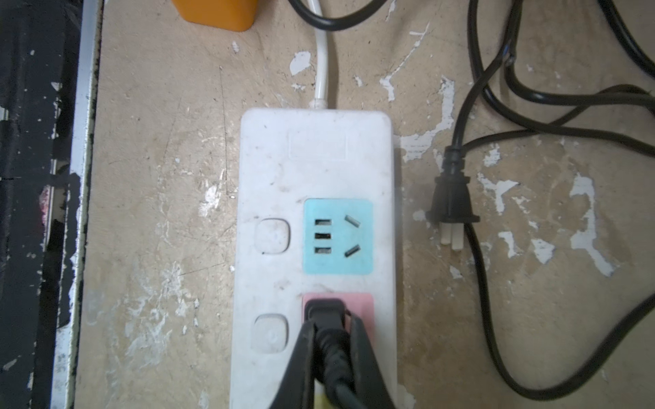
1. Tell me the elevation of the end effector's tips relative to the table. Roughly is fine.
0.04 meters
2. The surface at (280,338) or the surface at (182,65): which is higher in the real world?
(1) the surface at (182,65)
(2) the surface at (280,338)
2
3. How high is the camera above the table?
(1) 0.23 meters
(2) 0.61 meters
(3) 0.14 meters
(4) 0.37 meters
3
